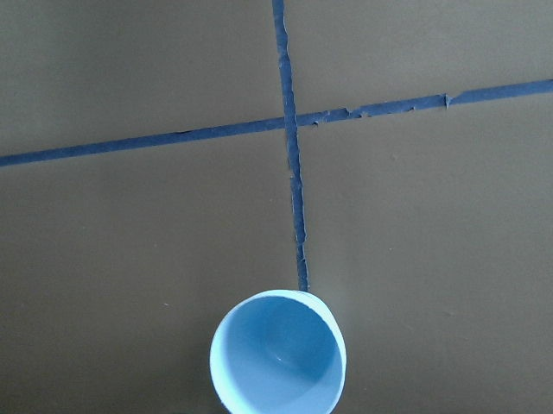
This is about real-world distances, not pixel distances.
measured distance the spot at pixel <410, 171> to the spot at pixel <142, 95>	242 millimetres
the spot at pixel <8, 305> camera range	364 millimetres
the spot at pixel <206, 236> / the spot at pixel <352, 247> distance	123 millimetres
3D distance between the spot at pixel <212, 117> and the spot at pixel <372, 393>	259 millimetres
